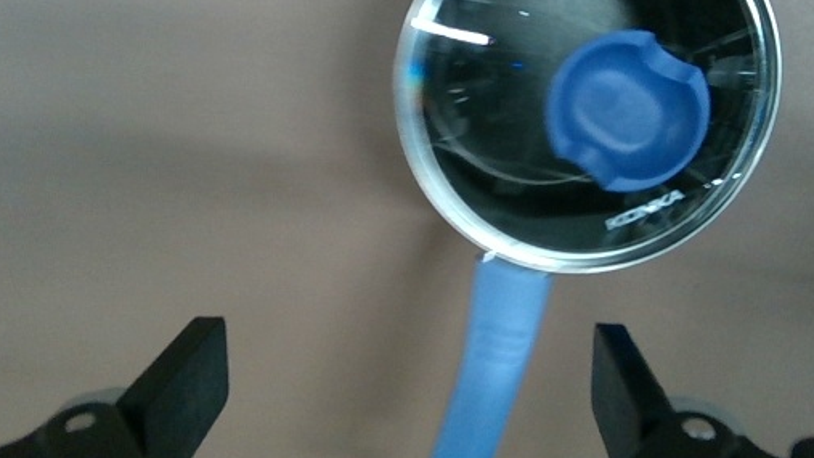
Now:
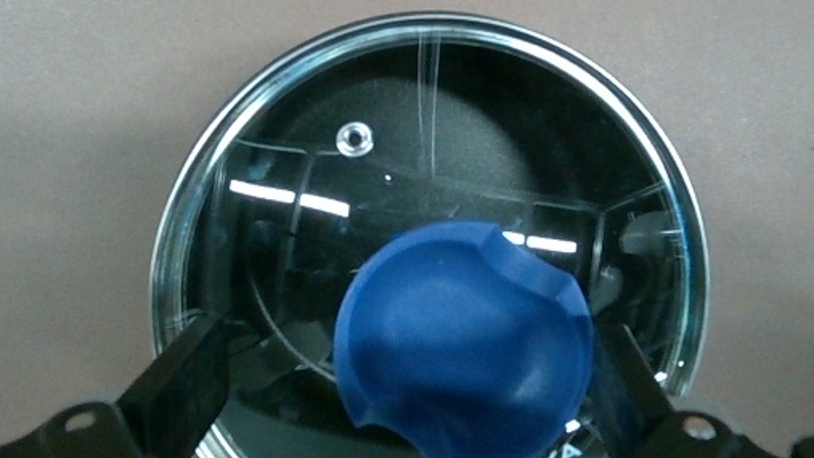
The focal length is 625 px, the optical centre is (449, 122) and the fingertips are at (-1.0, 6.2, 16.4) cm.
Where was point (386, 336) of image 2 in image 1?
[576, 105]
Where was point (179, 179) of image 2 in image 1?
[410, 15]
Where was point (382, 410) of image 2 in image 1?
[572, 149]
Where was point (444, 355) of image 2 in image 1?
[614, 120]
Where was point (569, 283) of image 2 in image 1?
[696, 72]
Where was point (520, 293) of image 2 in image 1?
[661, 79]
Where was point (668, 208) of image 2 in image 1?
[755, 45]
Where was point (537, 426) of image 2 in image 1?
[666, 162]
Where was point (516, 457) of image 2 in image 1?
[650, 181]
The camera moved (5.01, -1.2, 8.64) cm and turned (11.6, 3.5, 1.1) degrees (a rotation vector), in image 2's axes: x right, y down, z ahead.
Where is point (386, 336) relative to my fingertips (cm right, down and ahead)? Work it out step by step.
Match in image 1: (576, 105)
Lens distortion: small
Without the rotation = (576, 105) rotated by (-11.6, -3.5, -1.1) degrees = (539, 230)
Disparity in x = 539 - 386 = 153 px
Pixels from centre = 539 - 449 = 90 px
Depth = (focal length · move right - pixels from centre · move ahead) / disparity = (625 · 5.01 - 90 · 8.64) / 153 = (3131.25 - 777.6) / 153 = 2353.65 / 153 = 15.4 cm
Right of the camera = (x - centre x) · depth / focal length = (386 - 449) · 15.4 / 625 = -1.6 cm
Down from the camera = (y - centre y) · depth / focal length = (336 - 122) · 15.4 / 625 = 5.3 cm
Offset = (right, down, depth) - fingertips = (-1.6, 5.3, 15.4) - (-1.0, 6.2, 16.4) = (-0.6, -0.9, -1.0) cm
Would closing now pinch that exact spot? maybe
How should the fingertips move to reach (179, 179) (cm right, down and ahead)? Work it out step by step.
Match in image 1: (410, 15)
Lens distortion: small
Without the rotation = (410, 15) rotated by (-11.6, -3.5, -1.1) degrees = (371, 143)
Disparity in x = 371 - 179 = 192 px
Pixels from centre = 371 - 449 = -78 px
Depth = (focal length · move right - pixels from centre · move ahead) / disparity = (625 · 5.01 - (-78) · 8.64) / 192 = (3131.25 - (-673.92)) / 192 = 3805.17 / 192 = 19.8 cm
Right of the camera = (x - centre x) · depth / focal length = (179 - 449) · 19.8 / 625 = -8.6 cm
Down from the camera = (y - centre y) · depth / focal length = (179 - 122) · 19.8 / 625 = 1.8 cm
Offset = (right, down, depth) - fingertips = (-8.6, 1.8, 19.8) - (-1.0, 6.2, 16.4) = (-7.6, -4.4, 3.4) cm
Would closing now pinch that exact spot? no
